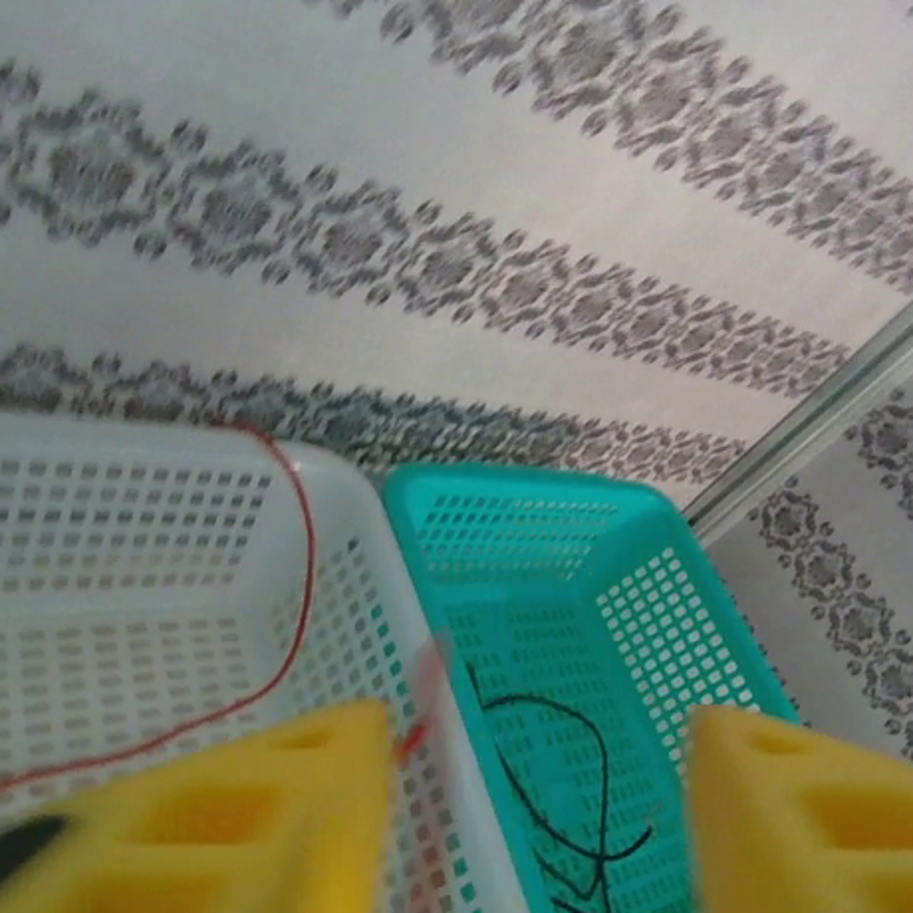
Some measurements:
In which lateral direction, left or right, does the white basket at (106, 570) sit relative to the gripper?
It's left for the white basket at (106, 570).

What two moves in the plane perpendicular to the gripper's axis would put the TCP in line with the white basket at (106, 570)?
It's 21.8cm left and 15.2cm down.

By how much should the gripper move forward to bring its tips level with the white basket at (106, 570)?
Close to 25.6cm.

